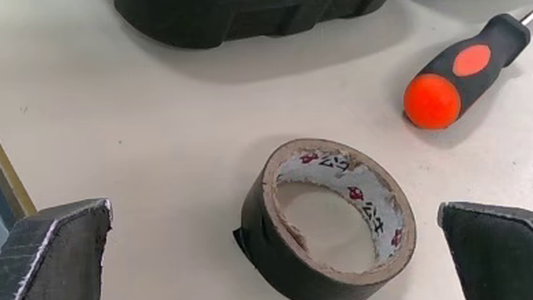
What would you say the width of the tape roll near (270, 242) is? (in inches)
1.9 in.
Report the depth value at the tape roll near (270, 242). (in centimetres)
15.0 cm.
